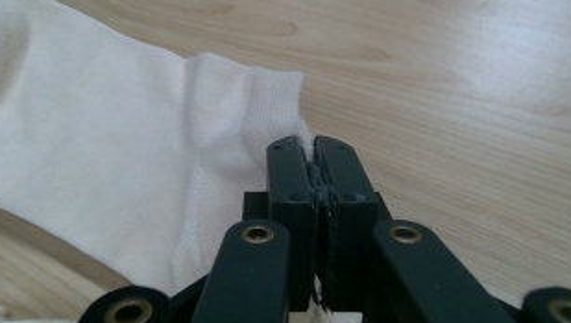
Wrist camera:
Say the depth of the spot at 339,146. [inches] About 3.9 in.
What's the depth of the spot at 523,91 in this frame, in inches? About 7.4 in.
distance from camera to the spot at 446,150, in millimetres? About 170 mm.
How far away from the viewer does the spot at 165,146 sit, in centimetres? About 14.1 cm.
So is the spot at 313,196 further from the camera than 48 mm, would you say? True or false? True.
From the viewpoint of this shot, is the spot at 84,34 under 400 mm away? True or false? True.
